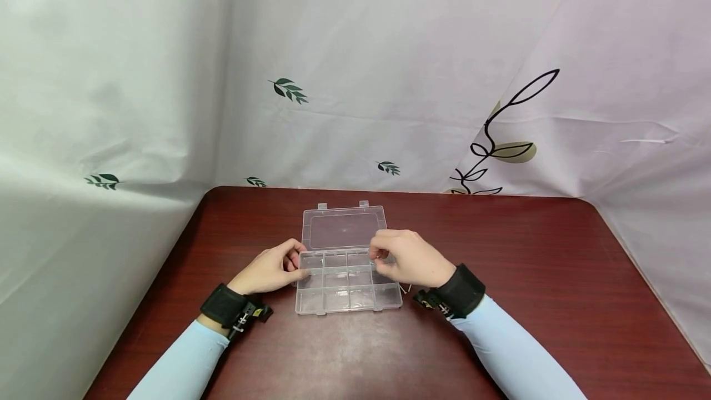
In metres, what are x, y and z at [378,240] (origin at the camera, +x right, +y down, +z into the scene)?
(0.038, 0.071, 0.420)

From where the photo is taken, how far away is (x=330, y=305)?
1.600 feet

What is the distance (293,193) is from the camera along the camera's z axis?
0.68 m

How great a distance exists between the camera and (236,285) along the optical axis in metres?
0.43

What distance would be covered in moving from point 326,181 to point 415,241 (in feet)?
1.11

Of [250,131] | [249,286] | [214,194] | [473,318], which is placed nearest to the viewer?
[473,318]

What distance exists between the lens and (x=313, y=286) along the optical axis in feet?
1.76

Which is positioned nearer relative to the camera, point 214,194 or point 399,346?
point 399,346

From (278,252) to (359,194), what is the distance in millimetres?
276

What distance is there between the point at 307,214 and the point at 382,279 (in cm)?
24.7

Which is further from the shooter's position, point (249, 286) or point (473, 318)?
point (249, 286)

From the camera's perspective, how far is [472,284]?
0.37 metres

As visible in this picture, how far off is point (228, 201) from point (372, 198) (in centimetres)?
36.6

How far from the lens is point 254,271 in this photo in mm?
448

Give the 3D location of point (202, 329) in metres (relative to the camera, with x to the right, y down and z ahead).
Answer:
(-0.229, 0.214, 0.386)

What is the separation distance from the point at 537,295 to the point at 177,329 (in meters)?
0.67

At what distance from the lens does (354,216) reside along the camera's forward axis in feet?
2.05

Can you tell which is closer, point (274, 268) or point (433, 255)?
point (433, 255)

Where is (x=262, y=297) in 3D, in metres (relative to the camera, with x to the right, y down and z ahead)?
(-0.181, 0.211, 0.503)

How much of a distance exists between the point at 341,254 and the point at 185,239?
0.35m

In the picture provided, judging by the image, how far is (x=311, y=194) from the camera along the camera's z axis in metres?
0.68

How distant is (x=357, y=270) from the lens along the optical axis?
523 millimetres

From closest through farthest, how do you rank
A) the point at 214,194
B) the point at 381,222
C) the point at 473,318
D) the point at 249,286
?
1. the point at 473,318
2. the point at 249,286
3. the point at 381,222
4. the point at 214,194
